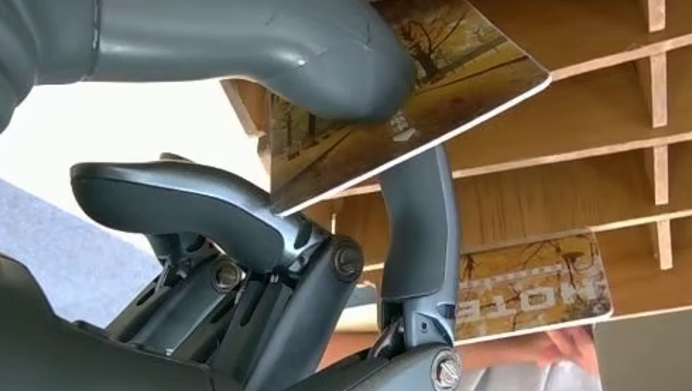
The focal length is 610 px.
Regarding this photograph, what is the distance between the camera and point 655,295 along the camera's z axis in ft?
0.58

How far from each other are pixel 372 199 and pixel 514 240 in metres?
0.05

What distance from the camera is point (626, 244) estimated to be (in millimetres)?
189

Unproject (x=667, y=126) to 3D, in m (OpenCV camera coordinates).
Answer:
(0.079, -0.017, 0.145)

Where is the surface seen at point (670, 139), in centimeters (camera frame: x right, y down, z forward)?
(8.0, -1.4, 14.5)

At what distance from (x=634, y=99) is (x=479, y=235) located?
0.06 metres

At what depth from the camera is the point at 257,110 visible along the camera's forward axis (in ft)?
0.53

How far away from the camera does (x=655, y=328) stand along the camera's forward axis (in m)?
0.31

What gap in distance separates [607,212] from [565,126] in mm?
30

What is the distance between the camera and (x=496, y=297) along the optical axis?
167 mm

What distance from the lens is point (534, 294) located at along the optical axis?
0.529 ft

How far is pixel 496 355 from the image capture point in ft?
2.08

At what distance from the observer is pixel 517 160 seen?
6.26 inches

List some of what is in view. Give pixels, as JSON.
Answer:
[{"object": "room key card", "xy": [415, 95]}]
